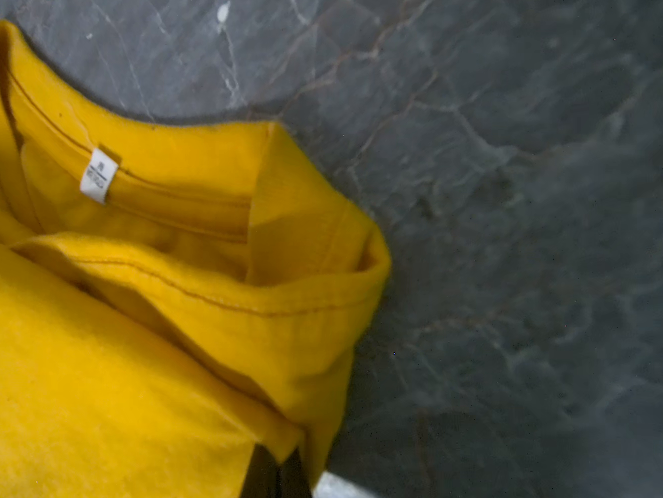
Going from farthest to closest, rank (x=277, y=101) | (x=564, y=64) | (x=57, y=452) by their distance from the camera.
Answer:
(x=57, y=452)
(x=277, y=101)
(x=564, y=64)

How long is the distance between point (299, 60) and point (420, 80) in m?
0.029

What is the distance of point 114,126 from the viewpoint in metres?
0.101

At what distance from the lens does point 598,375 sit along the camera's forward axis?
69mm

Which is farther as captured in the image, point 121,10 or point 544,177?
point 121,10

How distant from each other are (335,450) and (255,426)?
0.95 inches

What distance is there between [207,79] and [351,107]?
0.044m

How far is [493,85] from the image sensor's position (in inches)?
2.72

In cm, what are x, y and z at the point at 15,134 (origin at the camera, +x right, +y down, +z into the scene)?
(-12.7, -4.3, 12.0)

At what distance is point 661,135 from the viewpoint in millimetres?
62

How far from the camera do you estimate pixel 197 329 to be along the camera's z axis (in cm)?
8.7

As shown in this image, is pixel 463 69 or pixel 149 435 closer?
pixel 463 69

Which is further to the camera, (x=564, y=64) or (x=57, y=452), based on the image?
(x=57, y=452)

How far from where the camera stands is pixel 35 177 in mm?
115

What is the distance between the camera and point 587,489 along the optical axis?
7.2cm

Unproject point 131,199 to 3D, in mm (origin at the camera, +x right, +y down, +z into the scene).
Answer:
(-65, -15, 102)

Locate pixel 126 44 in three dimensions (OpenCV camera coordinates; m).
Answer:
(-0.066, -0.061, 0.102)

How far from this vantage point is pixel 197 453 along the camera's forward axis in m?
0.091

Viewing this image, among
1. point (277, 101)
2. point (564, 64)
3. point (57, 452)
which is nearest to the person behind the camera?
point (564, 64)

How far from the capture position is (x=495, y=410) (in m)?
0.076

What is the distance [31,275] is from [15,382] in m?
0.040

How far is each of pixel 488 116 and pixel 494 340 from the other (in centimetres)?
4.2
